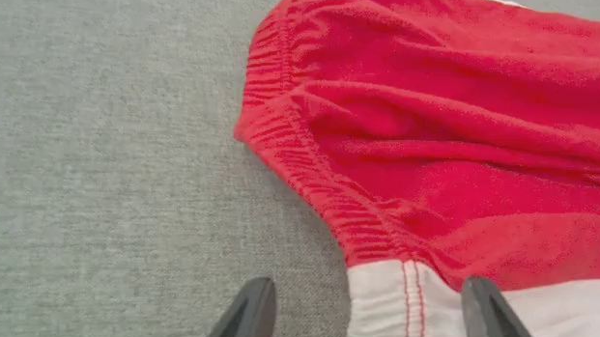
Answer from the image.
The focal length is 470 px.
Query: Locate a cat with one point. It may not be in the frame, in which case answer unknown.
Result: unknown
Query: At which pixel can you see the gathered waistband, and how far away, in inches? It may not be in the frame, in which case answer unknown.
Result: (x=312, y=149), 6.3 inches
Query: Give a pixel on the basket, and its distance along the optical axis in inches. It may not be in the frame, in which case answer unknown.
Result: unknown
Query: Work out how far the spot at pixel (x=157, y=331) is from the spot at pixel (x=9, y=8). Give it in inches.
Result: Looks like 6.5 inches.
